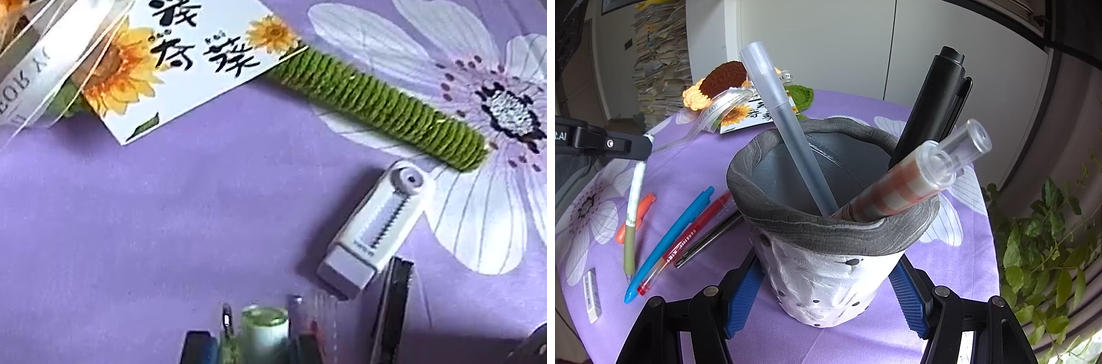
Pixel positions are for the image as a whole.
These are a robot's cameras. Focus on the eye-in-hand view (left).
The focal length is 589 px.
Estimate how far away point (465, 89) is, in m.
0.339
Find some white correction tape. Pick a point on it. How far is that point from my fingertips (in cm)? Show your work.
Where the fingertips would meet: at (259, 357), depth ≈ 13.1 cm
White correction tape: at (376, 231), depth ≈ 24.4 cm
Forward = object depth − fingertip depth = 24.4 − 13.1 = 11.3 cm
Right of the fingertips ≈ 4.9 cm
Down from the fingertips ≈ -2.4 cm
Distance = √(forward² + right² + down²) = √(11.3² + 4.9² + (-2.4)²) = 12.5 cm
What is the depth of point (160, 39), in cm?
26.2
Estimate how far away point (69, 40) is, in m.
0.224
